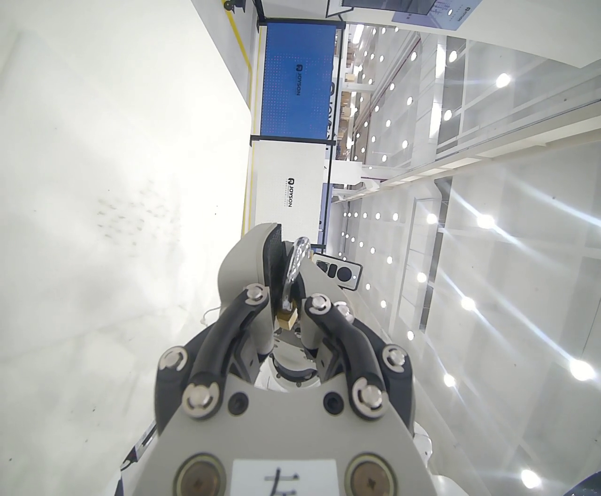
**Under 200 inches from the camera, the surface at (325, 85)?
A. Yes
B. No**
A. Yes

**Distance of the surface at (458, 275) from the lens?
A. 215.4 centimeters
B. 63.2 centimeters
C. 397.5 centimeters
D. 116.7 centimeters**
C. 397.5 centimeters

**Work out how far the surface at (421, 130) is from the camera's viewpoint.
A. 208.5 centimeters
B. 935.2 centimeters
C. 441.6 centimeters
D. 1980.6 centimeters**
C. 441.6 centimeters

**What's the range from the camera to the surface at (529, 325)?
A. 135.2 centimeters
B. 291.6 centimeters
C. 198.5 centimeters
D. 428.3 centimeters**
B. 291.6 centimeters

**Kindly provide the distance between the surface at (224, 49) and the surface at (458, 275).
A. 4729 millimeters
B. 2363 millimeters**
A. 4729 millimeters

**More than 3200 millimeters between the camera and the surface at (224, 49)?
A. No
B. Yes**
A. No

